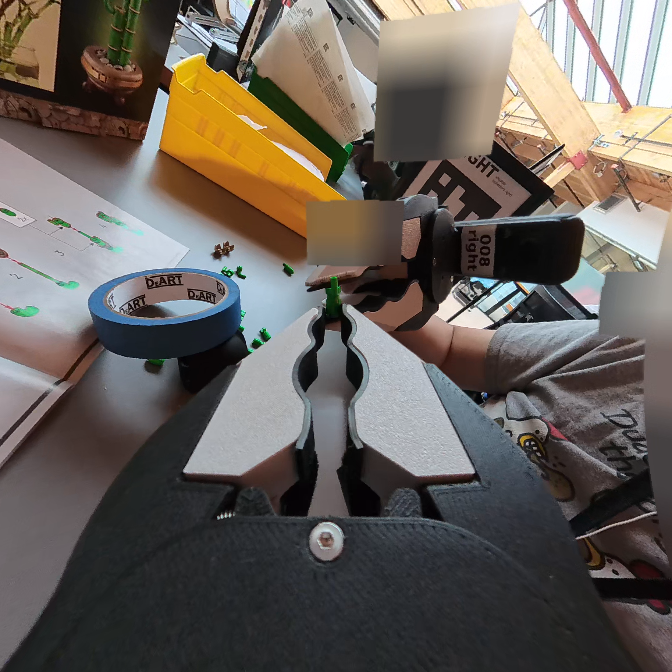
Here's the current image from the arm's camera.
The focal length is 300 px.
- In this picture, how far from the camera is point (x=576, y=100)? Answer in meters. Format: JSON
- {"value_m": 4.909}
- hey which is further back, point (x=522, y=202) or point (x=192, y=114)
Format: JSON
- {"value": "point (x=522, y=202)"}
- Hey, which is nearer the camera, point (x=462, y=216) or point (x=551, y=437)? Format: JSON
- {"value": "point (x=551, y=437)"}
- depth of point (x=642, y=644)
Answer in meters. Format: JSON
- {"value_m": 0.225}
- Find out if point (x=221, y=479) is farther than 0.04 m from the camera
Format: JSON
- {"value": true}
